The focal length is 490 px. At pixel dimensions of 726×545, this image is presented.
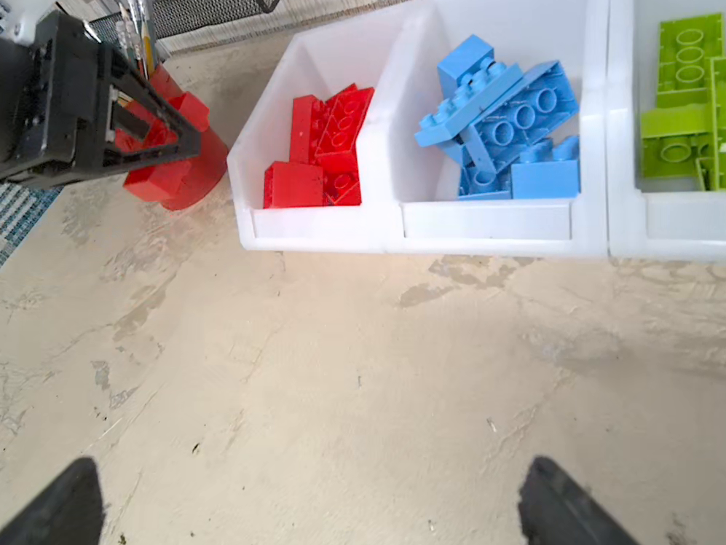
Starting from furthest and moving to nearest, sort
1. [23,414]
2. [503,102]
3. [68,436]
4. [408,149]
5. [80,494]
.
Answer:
[23,414] → [68,436] → [408,149] → [503,102] → [80,494]

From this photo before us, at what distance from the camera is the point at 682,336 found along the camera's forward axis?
0.249 metres

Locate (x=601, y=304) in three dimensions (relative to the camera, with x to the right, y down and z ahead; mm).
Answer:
(121, 13, 271)

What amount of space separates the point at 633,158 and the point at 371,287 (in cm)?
16.8

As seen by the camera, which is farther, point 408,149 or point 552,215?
point 408,149

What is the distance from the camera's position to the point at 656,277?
26.6 cm

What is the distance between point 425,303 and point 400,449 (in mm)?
82

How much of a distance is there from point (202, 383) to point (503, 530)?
212mm

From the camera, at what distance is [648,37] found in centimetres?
31.6

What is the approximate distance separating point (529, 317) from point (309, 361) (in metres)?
0.136

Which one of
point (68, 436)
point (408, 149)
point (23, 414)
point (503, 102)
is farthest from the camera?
point (23, 414)

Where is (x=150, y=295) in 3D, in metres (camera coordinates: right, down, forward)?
(-0.193, 0.019, 0.431)

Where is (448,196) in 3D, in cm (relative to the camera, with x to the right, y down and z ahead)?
(5.7, -5.0, 34.2)

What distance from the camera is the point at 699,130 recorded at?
10.05 inches

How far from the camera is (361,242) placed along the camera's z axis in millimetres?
314

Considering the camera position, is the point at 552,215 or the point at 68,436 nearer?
the point at 552,215

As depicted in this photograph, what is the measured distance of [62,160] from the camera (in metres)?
0.216

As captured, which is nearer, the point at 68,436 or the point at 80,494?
the point at 80,494

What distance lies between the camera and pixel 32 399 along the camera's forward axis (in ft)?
1.386

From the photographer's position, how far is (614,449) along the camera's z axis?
0.778 ft

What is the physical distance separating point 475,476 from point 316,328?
131 mm

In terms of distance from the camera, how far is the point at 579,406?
251 millimetres

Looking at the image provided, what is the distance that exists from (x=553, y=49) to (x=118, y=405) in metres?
0.403
